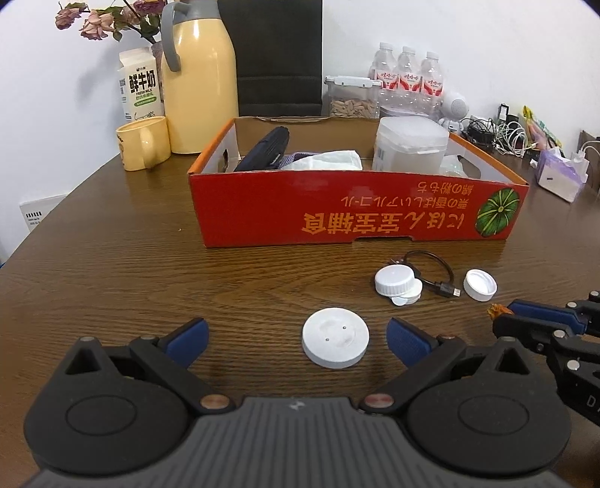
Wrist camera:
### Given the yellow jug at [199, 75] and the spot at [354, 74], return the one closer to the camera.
yellow jug at [199, 75]

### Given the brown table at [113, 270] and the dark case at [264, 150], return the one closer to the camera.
brown table

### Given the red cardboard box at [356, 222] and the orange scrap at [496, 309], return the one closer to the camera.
orange scrap

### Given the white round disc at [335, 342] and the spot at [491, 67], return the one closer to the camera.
white round disc at [335, 342]

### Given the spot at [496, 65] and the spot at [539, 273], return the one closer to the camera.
spot at [539, 273]

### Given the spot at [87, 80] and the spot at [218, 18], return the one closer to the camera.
spot at [218, 18]

